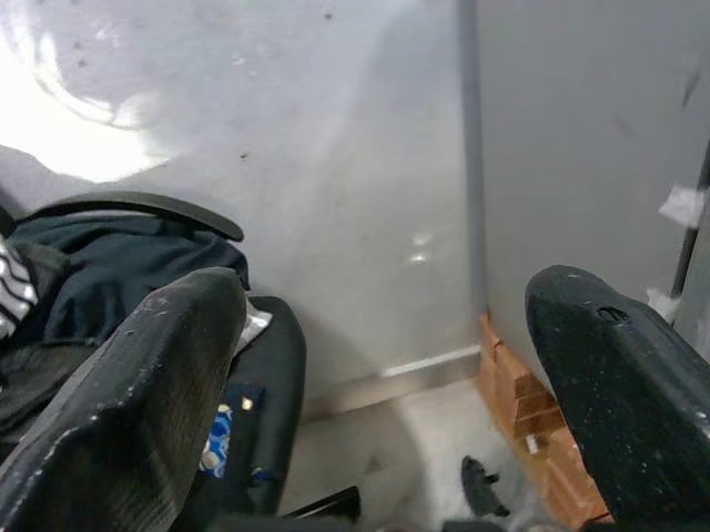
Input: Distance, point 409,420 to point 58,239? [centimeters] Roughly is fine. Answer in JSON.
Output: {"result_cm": 83}
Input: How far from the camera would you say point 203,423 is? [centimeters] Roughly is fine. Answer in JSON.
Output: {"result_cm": 8}
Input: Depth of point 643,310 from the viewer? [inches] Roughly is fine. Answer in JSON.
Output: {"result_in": 3}
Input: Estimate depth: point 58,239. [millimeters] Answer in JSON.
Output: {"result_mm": 619}
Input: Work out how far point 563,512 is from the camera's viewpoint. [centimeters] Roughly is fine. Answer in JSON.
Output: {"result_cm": 79}
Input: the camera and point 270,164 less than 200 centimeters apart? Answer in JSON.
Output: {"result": true}
